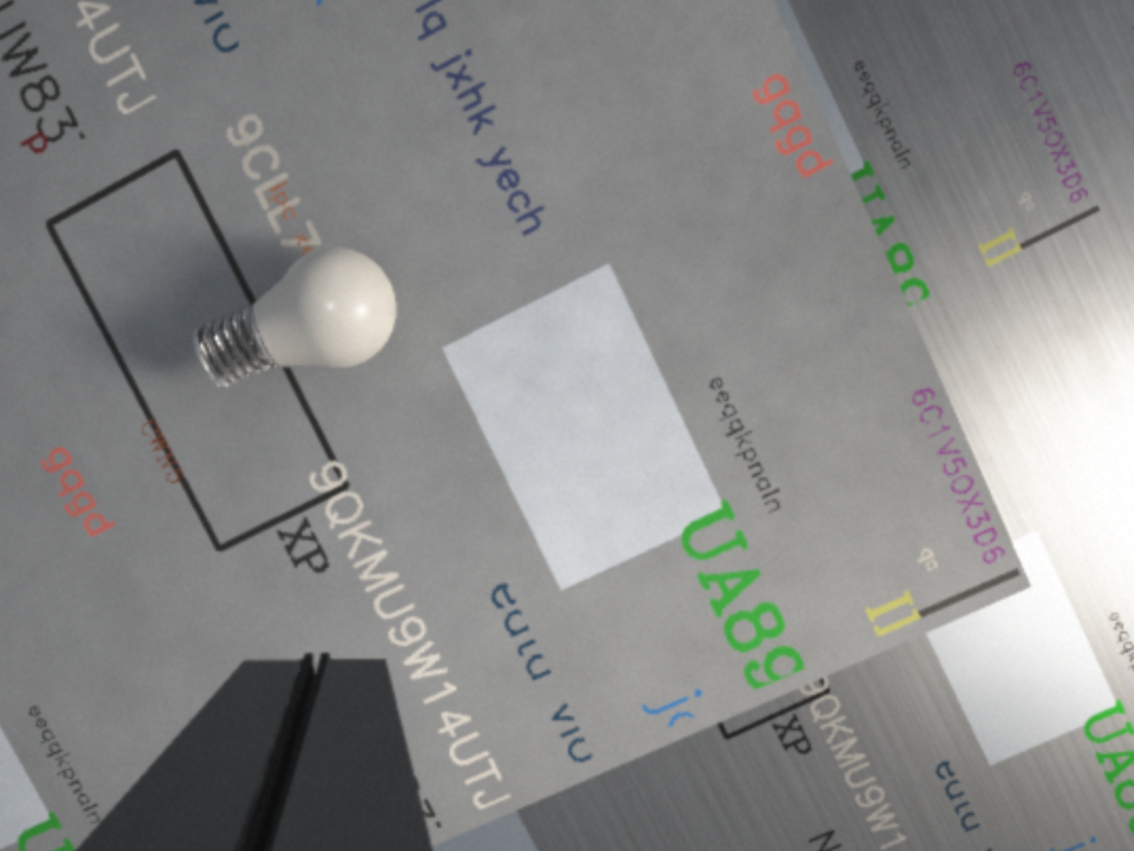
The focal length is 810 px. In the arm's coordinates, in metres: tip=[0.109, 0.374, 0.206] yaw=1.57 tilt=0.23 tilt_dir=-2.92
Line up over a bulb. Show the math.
Bulb: pixel (305, 319)
Spot straight below the gripper: (413, 535)
Error right in the picture ≈ -0.022 m
Error up in the picture ≈ 0.057 m
Picture right, in the arm's axes = (cos(yaw), sin(yaw)) = (cos(1.57), sin(1.57)) = (0.001, 1.000)
Picture up, in the arm's axes = (-sin(yaw), cos(yaw)) = (-1.000, 0.001)
Move = error right × picture right + error up × picture up = -0.022 × (0.001, 1.000) + 0.057 × (-1.000, 0.001) = (-0.057, -0.022) m
Goal = tip + move = (0.109, 0.374) + (-0.057, -0.022) = (0.052, 0.352) m
Length of the move = √((-0.057)² + (-0.022)²) = 0.061 m
Already lined up (within 0.02 m)? 0.061 ≥ 0.02, so no
